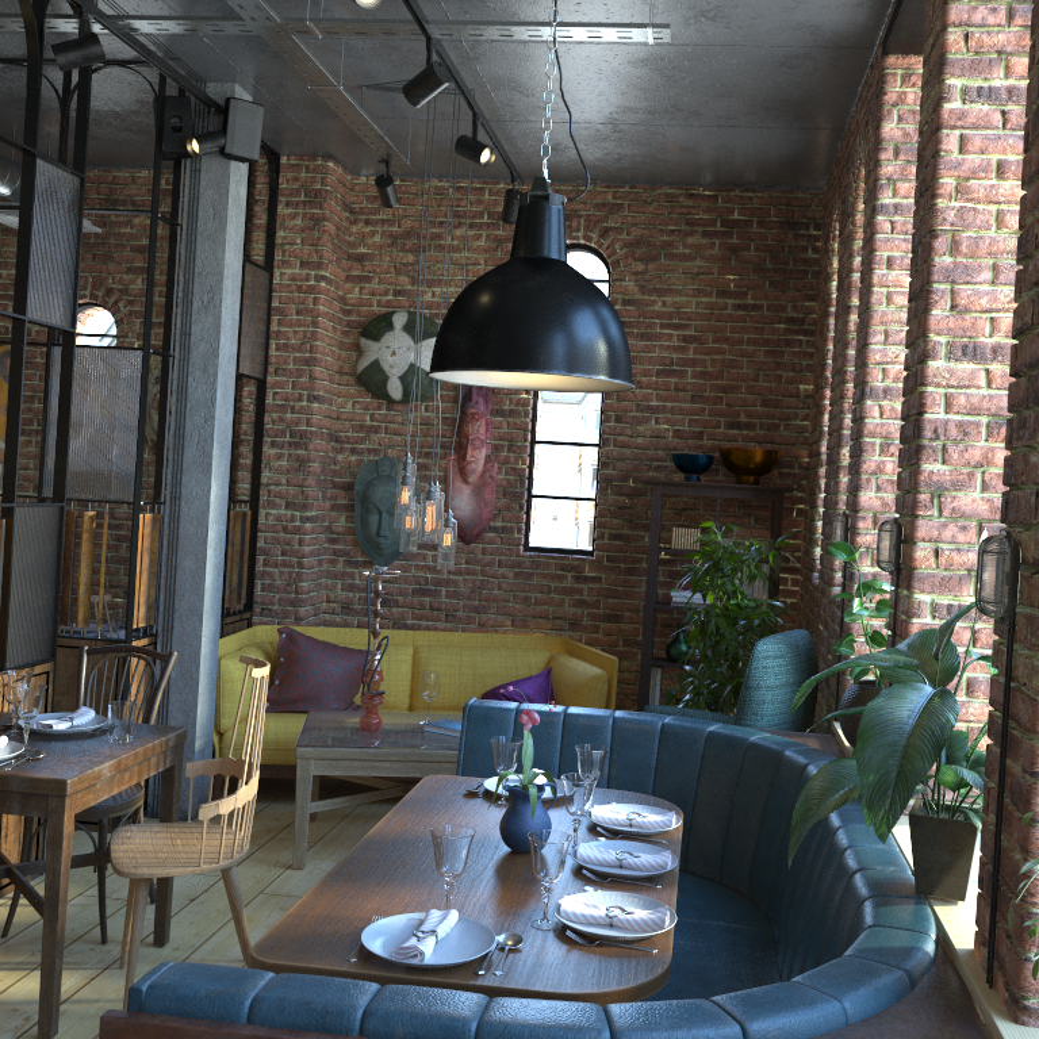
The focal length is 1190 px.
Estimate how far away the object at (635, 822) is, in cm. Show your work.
Endpoints: (589, 817), (681, 822)
True size ≈ 26.0 cm
Size in the image = √((681 − 589)² + (822 − 817)²) = 92 px
Distance = focal length × true size / size in the image = 1190 × 26.0 / 92 = 336.3 cm
